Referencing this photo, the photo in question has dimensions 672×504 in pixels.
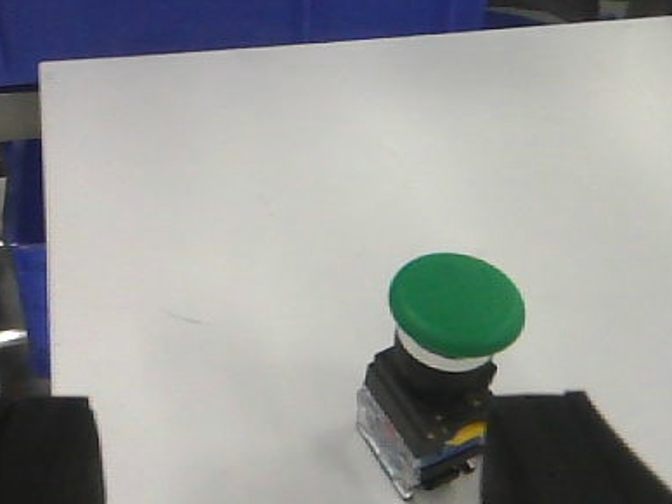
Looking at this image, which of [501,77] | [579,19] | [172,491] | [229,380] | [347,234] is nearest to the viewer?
[172,491]

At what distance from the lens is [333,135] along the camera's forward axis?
426 millimetres

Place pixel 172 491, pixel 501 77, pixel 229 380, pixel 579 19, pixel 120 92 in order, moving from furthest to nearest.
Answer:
pixel 579 19 > pixel 501 77 > pixel 120 92 > pixel 229 380 > pixel 172 491

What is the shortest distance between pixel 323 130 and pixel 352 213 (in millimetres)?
67

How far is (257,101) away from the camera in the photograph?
1.457 feet

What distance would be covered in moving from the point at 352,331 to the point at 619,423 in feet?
0.322

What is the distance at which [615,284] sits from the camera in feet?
1.155

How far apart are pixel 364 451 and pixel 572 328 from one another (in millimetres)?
99

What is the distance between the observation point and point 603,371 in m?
0.315

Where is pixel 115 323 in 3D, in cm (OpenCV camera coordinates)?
(-8.4, 2.7, 32.0)

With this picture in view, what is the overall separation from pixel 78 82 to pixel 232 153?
0.325 ft

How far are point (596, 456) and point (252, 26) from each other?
485mm

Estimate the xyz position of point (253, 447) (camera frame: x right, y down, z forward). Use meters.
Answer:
(-0.027, 0.065, 0.284)

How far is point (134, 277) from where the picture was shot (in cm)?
33.8

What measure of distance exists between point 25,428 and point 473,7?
53.4 cm

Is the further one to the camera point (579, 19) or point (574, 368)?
point (579, 19)

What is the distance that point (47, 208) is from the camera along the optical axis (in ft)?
1.202

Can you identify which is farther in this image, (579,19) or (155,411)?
(579,19)

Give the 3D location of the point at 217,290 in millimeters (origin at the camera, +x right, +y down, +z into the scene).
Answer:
(-47, 15, 337)

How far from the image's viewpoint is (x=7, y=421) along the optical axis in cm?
10.2

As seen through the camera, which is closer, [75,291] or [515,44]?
[75,291]

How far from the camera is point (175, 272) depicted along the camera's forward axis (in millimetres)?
342

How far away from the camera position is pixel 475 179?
1.334 ft
